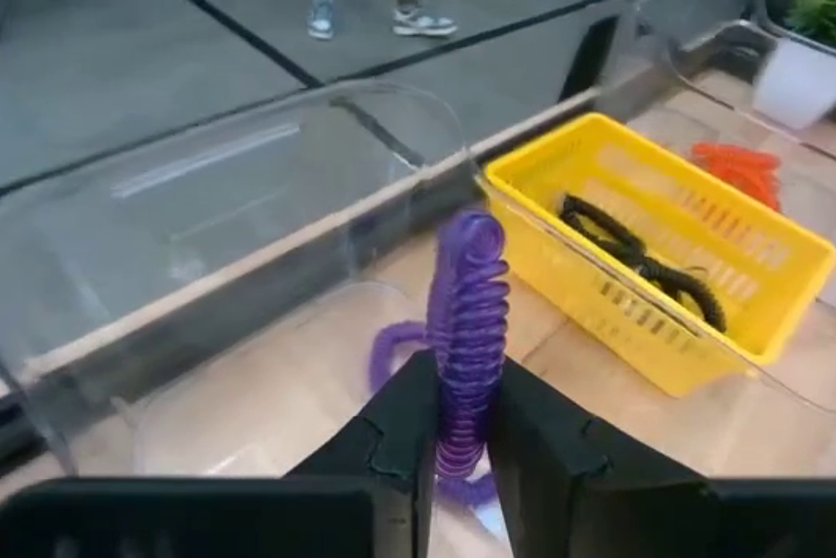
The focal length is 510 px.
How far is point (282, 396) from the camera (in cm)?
22.6
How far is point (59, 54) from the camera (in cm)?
206.6
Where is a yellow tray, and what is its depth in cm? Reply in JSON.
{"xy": [712, 234], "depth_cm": 29.3}
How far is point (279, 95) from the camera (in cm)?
207.3
